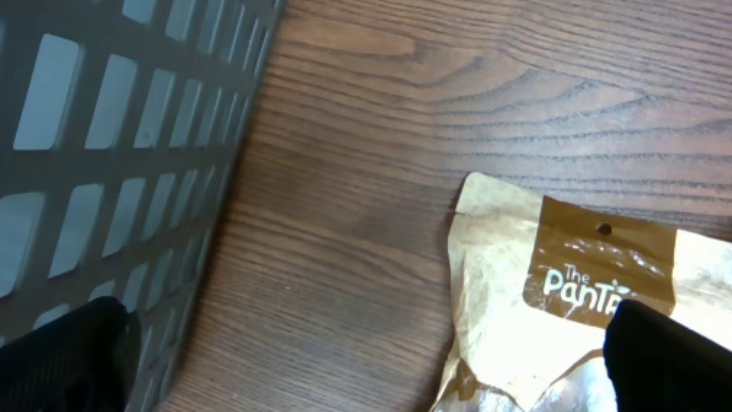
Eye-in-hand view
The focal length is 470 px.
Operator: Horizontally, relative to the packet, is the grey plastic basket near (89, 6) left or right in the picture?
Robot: Left
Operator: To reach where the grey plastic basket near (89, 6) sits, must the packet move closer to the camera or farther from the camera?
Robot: Closer
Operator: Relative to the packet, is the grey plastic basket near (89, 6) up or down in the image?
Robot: Up
